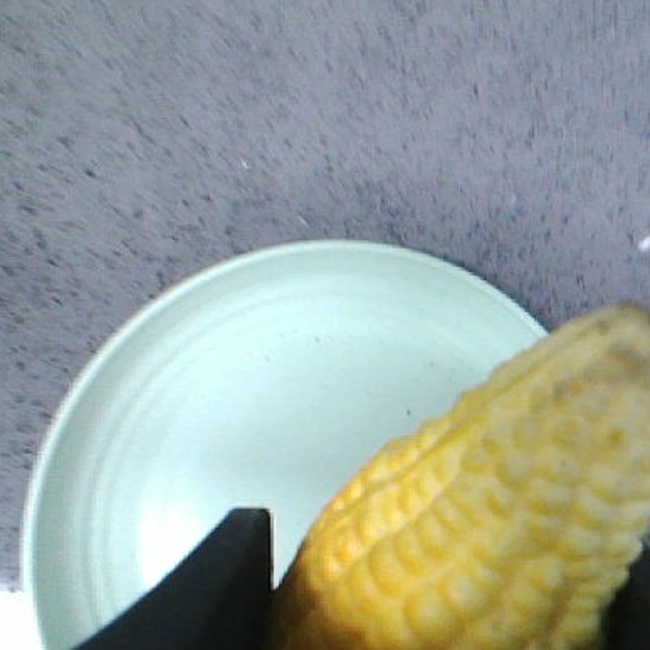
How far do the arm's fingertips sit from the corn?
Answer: 2.7 cm
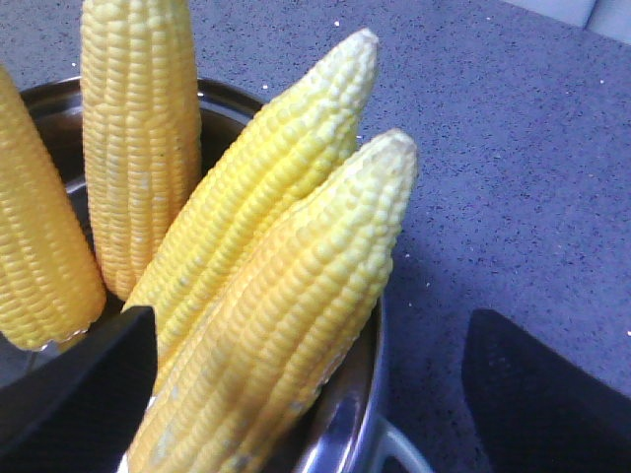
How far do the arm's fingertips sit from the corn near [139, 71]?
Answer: 12.2 cm
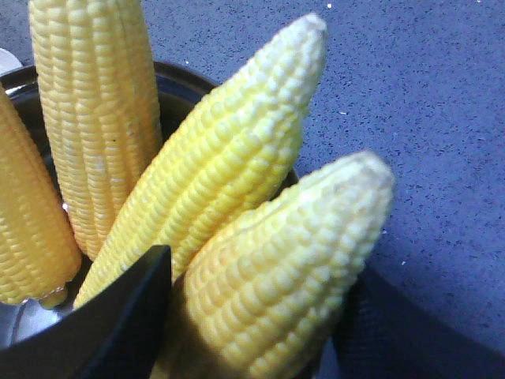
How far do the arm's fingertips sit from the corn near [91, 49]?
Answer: 9.4 cm
